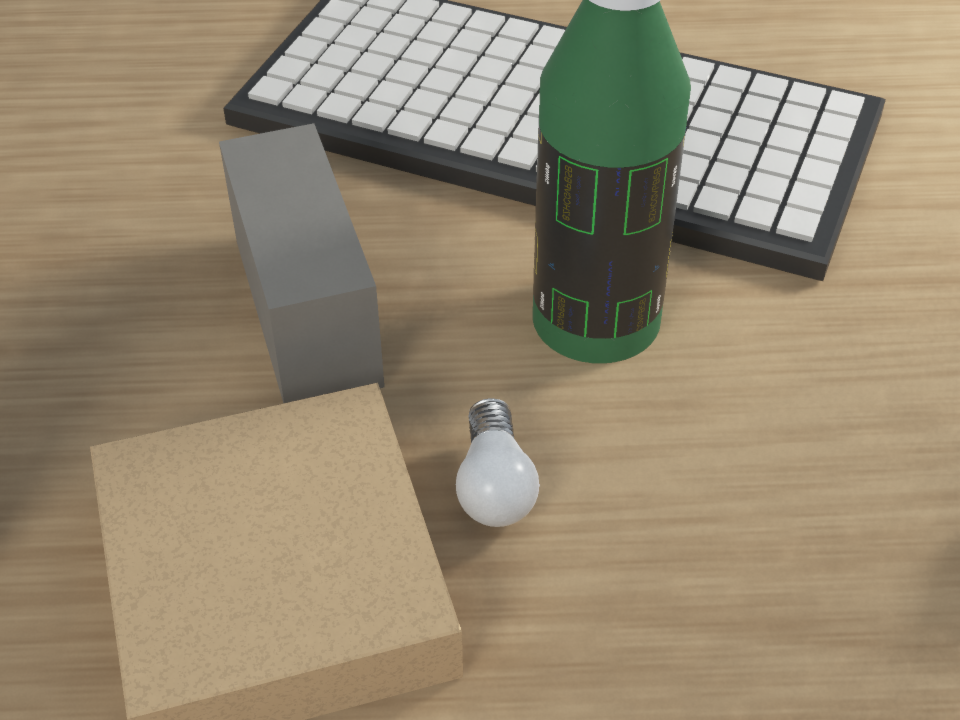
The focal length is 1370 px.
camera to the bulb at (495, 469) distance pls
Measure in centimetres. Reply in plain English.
Around 49.6 cm.
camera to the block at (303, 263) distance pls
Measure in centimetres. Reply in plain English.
Around 53.1 cm.
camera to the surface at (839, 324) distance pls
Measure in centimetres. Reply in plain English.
Around 58.8 cm.
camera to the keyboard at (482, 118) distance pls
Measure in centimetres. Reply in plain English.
Around 66.1 cm.
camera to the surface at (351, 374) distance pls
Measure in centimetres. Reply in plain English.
Around 55.3 cm.
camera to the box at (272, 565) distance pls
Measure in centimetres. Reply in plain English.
Around 46.7 cm.
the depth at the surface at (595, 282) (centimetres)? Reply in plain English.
Around 54.0 cm.
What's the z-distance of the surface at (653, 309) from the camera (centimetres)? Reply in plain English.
Somewhere near 56.4 cm.
